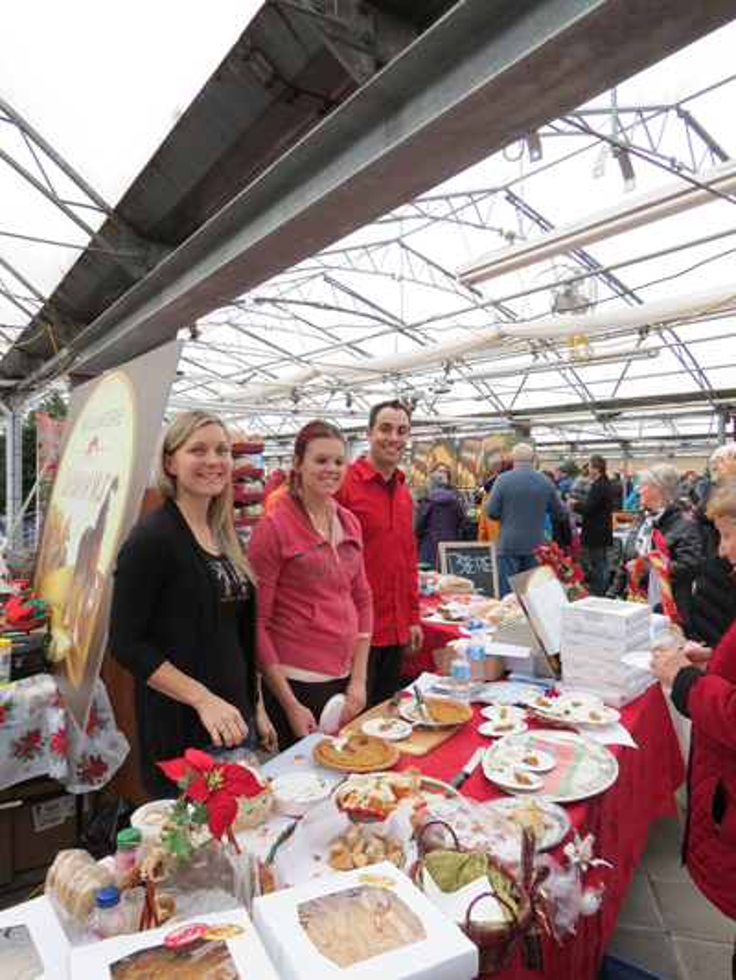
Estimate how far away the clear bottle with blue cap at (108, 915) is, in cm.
90.6
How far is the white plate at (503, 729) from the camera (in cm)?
191.7
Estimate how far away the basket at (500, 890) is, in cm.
97.0
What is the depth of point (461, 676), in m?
2.264
